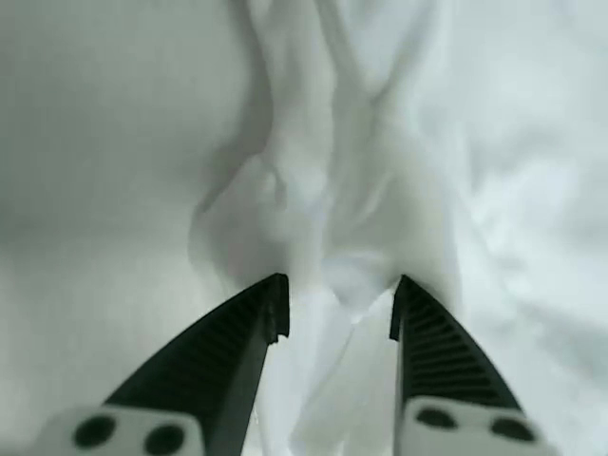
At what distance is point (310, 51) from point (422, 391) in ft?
0.290

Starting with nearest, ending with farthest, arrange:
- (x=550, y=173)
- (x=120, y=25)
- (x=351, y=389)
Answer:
1. (x=120, y=25)
2. (x=550, y=173)
3. (x=351, y=389)

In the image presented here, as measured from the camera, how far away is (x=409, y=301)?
0.385 feet

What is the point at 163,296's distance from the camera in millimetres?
138

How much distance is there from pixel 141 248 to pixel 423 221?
86 mm

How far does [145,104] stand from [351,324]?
92 millimetres

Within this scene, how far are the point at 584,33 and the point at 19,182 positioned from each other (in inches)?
6.49

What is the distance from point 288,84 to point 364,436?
0.416 feet

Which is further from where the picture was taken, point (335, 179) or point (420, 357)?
point (335, 179)

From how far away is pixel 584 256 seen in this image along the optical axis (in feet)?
0.468

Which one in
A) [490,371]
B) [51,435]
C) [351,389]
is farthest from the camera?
[351,389]

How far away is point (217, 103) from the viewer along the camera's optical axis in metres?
0.119

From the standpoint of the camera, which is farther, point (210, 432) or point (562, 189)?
point (562, 189)

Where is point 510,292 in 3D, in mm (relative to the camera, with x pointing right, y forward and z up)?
(67, 146, -22)

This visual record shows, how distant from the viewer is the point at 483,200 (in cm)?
13.4

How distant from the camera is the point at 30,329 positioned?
5.46 inches

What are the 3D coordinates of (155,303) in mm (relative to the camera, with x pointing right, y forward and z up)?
(-51, 139, -24)

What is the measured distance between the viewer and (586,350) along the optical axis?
15.6 centimetres

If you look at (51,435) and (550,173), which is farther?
(550,173)

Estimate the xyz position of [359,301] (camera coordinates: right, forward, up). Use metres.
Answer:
(0.015, 0.139, -0.024)

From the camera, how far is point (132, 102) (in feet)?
0.386

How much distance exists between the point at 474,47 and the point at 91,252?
126 millimetres

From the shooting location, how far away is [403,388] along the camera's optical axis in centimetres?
8.5
